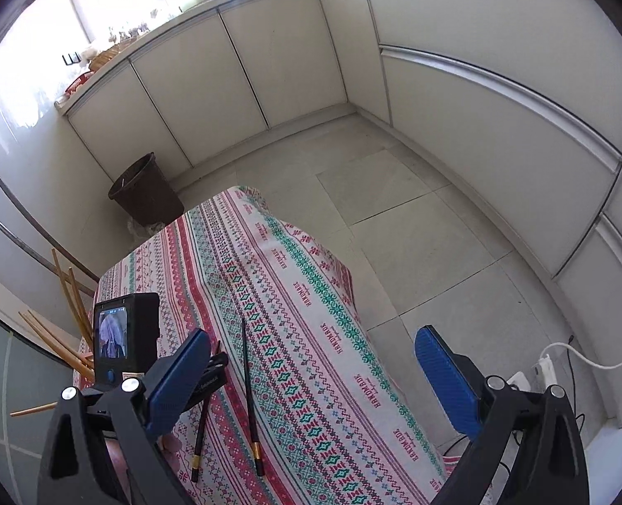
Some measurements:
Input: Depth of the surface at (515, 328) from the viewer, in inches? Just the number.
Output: 16.2
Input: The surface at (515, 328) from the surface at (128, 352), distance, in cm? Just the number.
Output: 65.6
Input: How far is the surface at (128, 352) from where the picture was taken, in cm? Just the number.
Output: 14.9
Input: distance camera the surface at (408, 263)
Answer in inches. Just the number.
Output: 23.4
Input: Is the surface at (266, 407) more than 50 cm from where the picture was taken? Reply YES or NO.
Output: NO
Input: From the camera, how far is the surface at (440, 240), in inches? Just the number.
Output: 23.8
